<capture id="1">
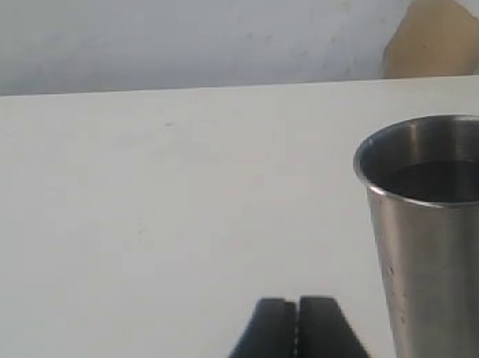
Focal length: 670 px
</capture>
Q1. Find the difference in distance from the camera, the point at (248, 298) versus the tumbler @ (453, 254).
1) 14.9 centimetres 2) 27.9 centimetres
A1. 1)

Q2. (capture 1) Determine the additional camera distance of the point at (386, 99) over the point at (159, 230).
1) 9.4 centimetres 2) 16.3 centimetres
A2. 2)

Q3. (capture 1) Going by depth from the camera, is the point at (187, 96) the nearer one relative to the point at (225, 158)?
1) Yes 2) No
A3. 2)

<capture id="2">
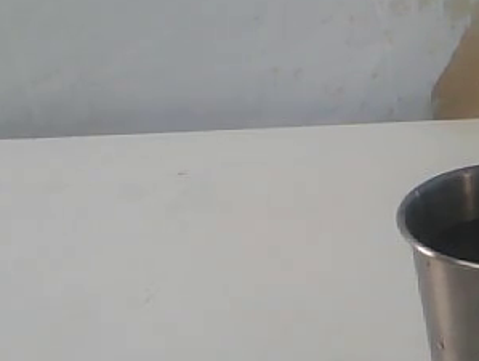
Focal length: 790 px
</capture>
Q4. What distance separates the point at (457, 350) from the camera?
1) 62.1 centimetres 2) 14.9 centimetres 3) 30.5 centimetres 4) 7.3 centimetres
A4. 3)

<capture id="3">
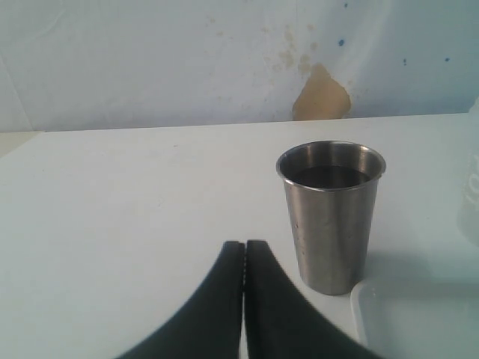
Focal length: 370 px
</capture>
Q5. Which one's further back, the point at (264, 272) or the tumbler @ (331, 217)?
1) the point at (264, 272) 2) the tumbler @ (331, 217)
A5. 2)

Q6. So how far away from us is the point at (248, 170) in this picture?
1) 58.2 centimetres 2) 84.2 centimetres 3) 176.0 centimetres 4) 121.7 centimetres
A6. 1)

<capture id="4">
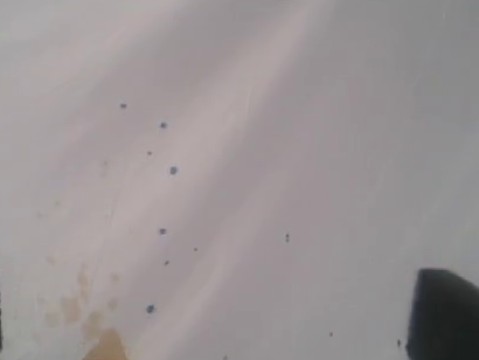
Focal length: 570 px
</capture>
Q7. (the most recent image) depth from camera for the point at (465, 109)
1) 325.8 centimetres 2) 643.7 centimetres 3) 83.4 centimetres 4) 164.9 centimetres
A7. 3)

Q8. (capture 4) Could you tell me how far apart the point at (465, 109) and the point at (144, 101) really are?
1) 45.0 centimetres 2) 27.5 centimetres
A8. 1)

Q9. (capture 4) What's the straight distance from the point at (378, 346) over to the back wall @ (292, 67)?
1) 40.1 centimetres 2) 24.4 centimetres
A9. 1)

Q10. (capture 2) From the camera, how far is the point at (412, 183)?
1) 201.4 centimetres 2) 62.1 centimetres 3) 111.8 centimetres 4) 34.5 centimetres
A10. 2)

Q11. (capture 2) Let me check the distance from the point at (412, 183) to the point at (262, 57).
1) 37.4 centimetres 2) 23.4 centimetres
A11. 2)

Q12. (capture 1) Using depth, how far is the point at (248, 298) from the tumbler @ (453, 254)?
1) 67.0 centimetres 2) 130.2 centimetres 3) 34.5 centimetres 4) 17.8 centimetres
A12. 4)

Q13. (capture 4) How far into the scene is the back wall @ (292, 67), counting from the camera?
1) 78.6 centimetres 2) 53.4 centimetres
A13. 1)

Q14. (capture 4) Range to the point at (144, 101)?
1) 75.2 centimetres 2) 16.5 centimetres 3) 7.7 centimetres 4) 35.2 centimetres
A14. 1)

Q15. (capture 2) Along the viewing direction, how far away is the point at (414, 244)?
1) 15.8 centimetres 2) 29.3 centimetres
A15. 2)

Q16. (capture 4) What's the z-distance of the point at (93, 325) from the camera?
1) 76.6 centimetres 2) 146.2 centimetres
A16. 1)

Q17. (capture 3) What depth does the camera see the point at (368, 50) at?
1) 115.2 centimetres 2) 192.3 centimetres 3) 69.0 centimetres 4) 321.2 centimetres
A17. 3)

